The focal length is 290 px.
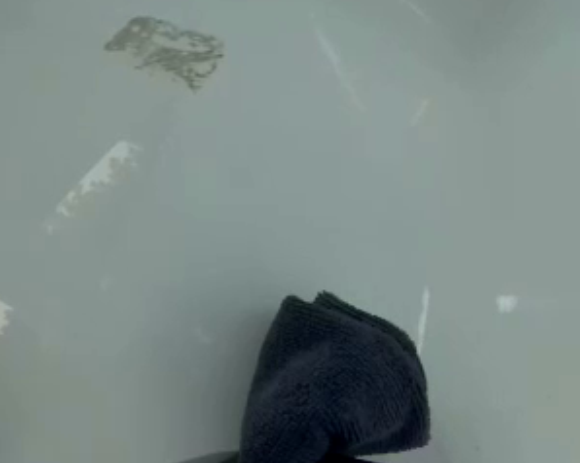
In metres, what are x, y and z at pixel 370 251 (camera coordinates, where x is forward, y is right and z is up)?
(0.158, 0.044, -0.010)

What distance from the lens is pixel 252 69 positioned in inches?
6.65

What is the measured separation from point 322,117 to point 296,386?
0.491 ft

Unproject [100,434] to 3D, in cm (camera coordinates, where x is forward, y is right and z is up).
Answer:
(10.5, -9.4, -9.5)

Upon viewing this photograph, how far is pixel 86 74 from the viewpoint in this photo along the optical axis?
0.130 metres

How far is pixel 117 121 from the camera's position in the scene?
0.428 ft

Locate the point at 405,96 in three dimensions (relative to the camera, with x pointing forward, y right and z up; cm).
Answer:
(19.6, 7.8, 9.5)

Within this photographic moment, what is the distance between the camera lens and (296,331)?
3.69 inches

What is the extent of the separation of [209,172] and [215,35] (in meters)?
0.096

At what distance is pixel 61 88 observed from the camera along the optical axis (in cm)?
12.4

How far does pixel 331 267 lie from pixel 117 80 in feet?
0.479

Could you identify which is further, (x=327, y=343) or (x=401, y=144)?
(x=401, y=144)

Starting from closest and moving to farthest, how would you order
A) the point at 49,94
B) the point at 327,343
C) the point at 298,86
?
the point at 327,343 < the point at 49,94 < the point at 298,86

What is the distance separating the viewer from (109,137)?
0.419 feet

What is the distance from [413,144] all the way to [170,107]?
141mm

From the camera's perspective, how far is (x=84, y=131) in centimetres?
12.4

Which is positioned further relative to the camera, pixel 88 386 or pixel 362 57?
pixel 362 57

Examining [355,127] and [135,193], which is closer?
[135,193]

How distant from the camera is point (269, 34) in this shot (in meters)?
0.183

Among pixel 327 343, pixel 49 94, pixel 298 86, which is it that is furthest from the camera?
pixel 298 86

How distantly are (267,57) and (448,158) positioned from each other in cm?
12.7

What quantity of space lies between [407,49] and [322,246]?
17.2 cm

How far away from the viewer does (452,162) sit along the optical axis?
0.591 feet
